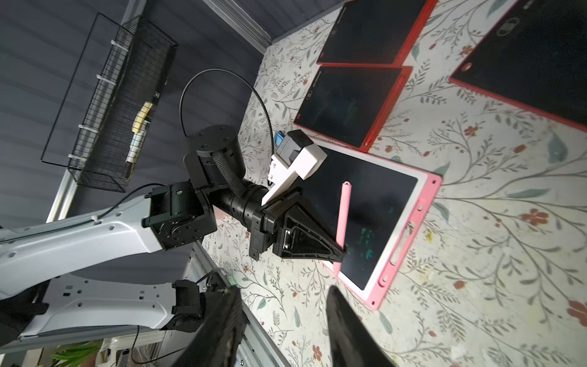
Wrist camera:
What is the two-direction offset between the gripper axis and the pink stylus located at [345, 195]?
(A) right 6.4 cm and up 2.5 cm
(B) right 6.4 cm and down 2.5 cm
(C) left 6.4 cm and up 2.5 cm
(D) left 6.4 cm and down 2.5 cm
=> B
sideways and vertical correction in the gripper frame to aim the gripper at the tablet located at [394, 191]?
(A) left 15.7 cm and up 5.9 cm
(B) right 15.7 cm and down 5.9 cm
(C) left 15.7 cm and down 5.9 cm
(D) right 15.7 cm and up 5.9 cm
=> B
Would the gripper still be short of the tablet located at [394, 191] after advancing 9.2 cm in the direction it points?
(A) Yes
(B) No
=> A
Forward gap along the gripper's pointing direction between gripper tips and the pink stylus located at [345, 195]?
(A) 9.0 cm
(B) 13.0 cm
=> B
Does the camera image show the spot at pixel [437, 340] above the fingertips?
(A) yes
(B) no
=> B
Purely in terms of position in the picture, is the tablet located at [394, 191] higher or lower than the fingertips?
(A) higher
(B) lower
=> A
